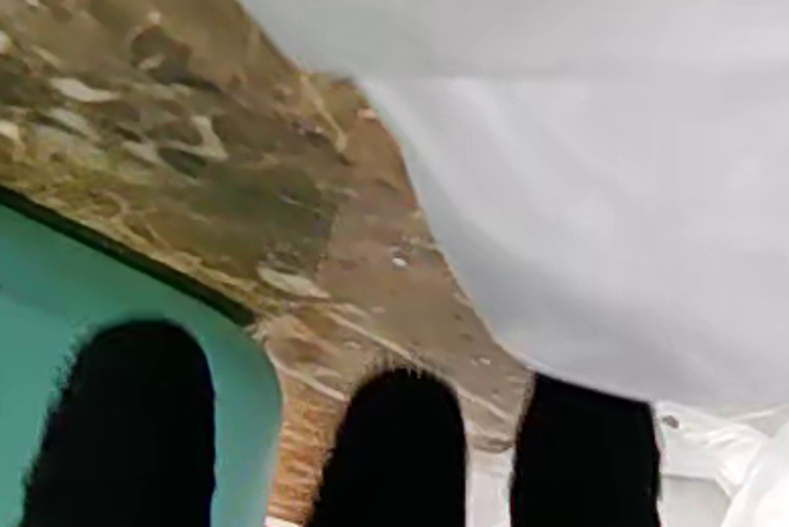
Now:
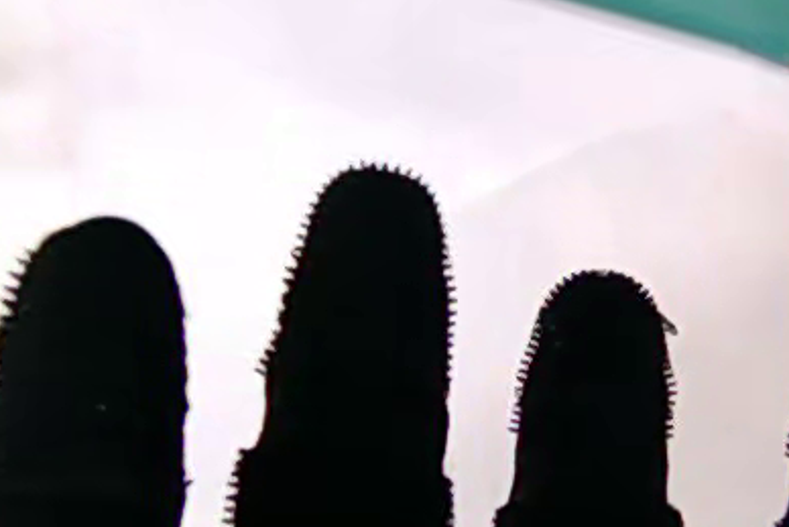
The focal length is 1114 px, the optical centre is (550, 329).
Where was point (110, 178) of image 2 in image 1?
out of view
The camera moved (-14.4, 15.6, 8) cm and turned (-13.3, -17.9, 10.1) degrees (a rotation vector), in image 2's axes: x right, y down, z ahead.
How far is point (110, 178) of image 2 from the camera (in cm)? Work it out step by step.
In image 1: out of view, so can't triangulate
Depth: about 40.5 cm
